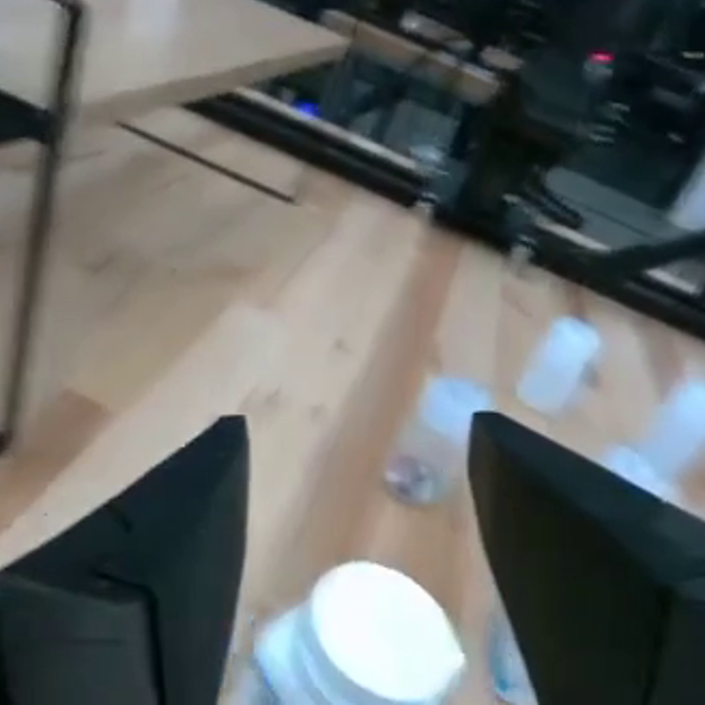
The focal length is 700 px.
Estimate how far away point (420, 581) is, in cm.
30.9
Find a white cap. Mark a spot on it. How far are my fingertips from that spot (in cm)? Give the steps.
Where the fingertips would meet: at (359, 448), depth ≈ 11.0 cm
White cap: at (381, 648), depth ≈ 17.2 cm
Forward = object depth − fingertip depth = 17.2 − 11.0 = 6.2 cm
Right of the fingertips ≈ 1.1 cm
Down from the fingertips ≈ 6.1 cm
Distance = √(forward² + right² + down²) = √(6.2² + 1.1² + 6.1²) = 8.8 cm
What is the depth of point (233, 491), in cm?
8.7
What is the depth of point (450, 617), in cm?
29.7
